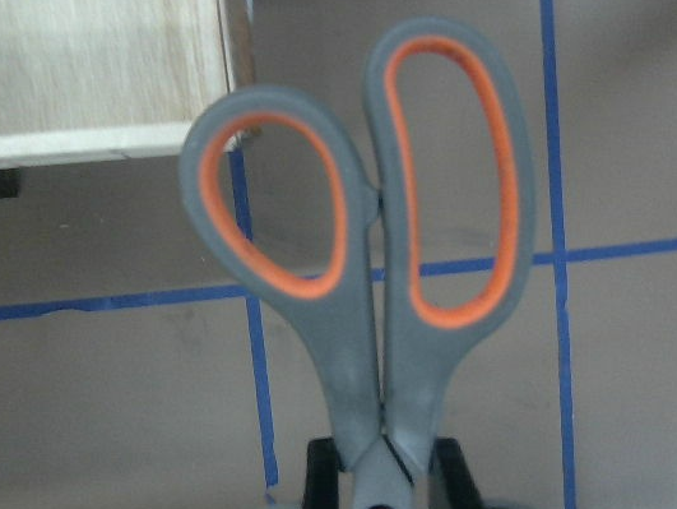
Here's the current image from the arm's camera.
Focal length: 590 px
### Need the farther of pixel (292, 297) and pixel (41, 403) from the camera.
Pixel (41, 403) lies farther out.

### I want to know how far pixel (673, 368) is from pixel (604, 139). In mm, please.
Looks like 193 millimetres.

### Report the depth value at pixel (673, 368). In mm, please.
Close to 476 millimetres.

